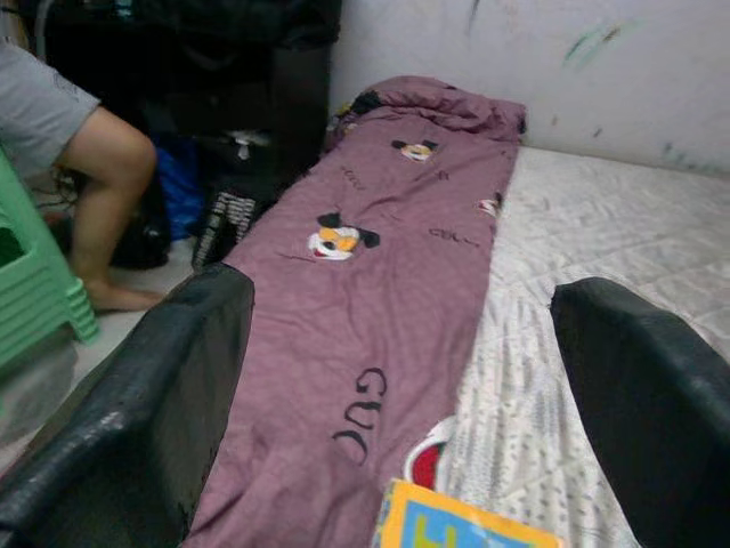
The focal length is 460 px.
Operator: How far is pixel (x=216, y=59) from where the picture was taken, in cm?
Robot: 105.2 centimetres.
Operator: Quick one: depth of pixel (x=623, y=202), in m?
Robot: Its depth is about 1.070 metres.
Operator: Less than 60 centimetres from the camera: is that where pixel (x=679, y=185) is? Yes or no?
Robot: no
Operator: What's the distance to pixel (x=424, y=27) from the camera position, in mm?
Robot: The camera is 1286 millimetres from pixel (x=424, y=27).
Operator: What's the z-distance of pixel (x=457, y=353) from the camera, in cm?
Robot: 59.9 centimetres, roughly.
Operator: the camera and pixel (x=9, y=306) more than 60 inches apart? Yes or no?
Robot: no
